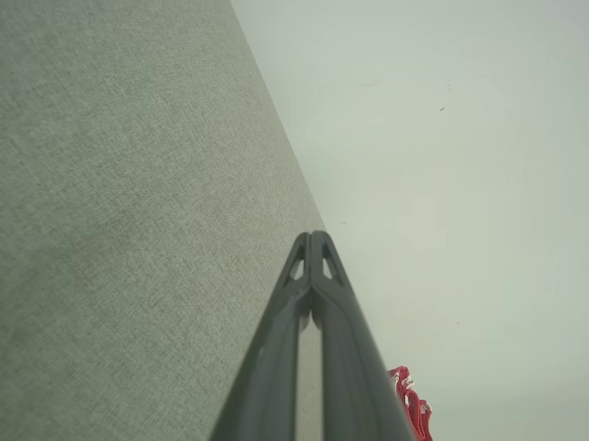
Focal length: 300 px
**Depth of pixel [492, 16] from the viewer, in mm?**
roughly 388 millimetres

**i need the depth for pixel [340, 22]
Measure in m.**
roughly 0.424 metres

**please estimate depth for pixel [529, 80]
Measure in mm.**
roughly 407 millimetres

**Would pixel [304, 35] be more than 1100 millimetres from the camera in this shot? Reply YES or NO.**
NO

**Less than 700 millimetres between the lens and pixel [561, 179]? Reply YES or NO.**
YES

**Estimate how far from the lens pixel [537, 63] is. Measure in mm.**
roughly 396 millimetres

